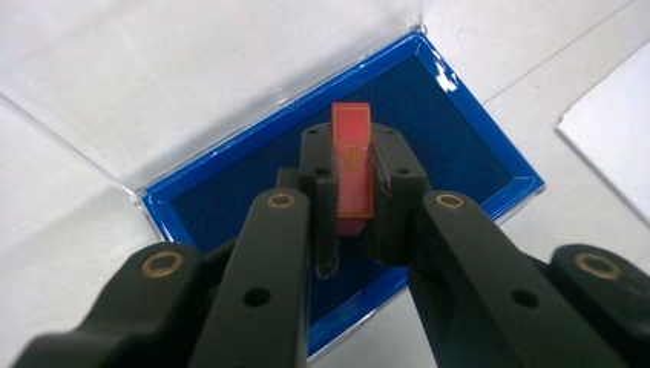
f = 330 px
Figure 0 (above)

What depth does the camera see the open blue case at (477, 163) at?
131mm
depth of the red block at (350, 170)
103mm
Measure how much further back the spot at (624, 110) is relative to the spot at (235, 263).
91mm
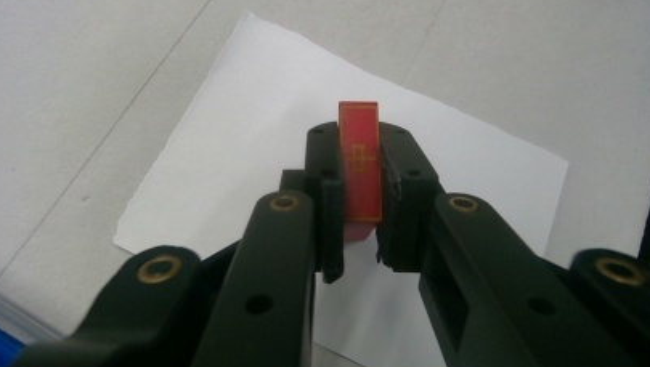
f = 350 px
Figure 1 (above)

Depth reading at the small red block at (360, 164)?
104mm
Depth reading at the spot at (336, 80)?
142mm
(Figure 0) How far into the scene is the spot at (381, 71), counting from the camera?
138mm
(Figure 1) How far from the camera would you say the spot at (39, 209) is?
126mm
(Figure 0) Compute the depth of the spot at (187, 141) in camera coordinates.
145mm
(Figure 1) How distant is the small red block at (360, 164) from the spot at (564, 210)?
86mm
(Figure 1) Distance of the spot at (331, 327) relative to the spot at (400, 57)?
111mm
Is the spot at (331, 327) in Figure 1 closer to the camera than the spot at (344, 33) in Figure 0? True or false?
True
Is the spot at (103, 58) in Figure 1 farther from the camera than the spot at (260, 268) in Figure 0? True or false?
True
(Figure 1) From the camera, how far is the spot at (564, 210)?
130mm
